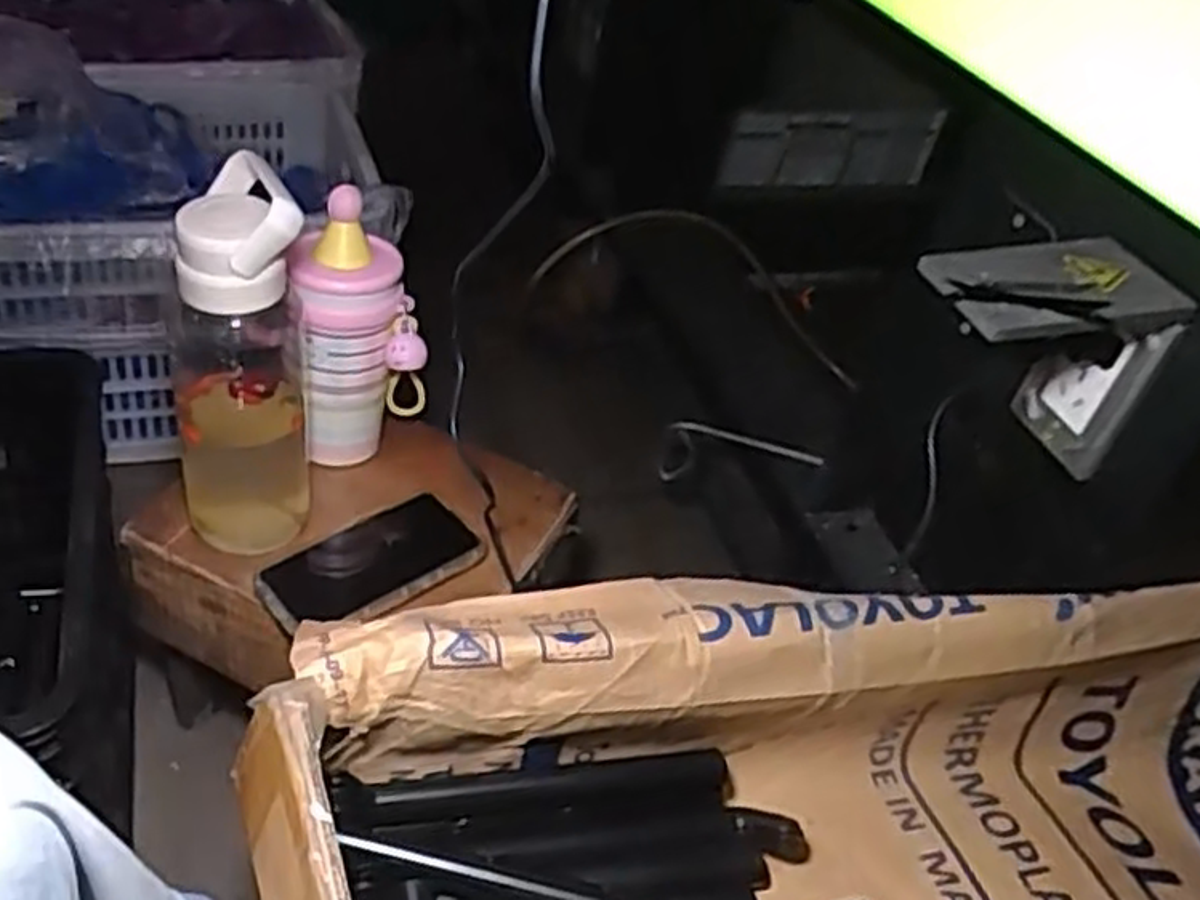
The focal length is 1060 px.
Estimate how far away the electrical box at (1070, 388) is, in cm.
60.5
